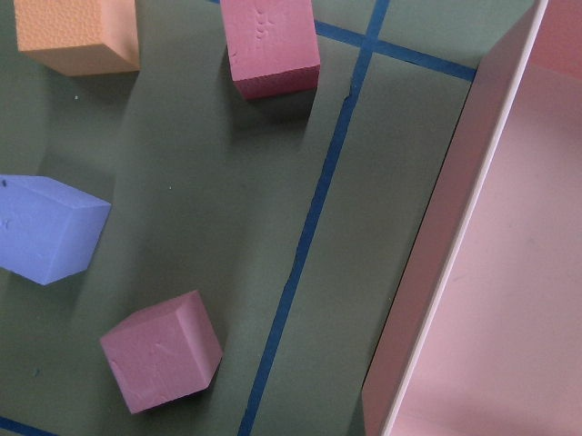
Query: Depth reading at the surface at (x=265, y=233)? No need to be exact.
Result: About 342mm
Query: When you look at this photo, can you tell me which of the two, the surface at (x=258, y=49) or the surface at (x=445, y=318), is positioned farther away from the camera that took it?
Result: The surface at (x=445, y=318)
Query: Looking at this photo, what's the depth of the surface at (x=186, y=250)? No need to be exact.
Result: About 345mm
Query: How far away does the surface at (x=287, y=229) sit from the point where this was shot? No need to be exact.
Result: About 341mm
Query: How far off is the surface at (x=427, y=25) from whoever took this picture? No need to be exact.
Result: About 328mm
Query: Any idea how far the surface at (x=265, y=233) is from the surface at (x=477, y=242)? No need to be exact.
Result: About 170mm
